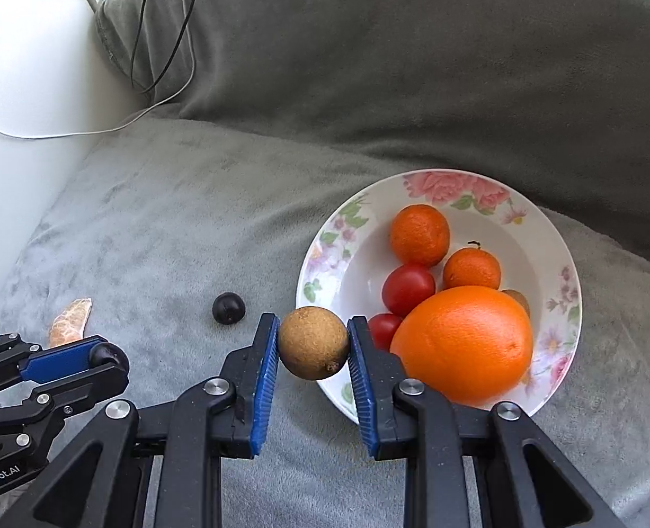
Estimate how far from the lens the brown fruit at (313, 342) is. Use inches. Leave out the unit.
4.3
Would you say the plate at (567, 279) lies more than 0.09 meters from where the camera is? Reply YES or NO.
YES.
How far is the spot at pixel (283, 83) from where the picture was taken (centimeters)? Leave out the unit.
28.0
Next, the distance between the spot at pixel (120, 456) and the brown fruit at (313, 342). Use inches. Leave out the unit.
2.8
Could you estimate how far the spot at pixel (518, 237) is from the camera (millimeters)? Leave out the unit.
193
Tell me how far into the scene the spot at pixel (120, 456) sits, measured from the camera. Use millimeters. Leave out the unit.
50
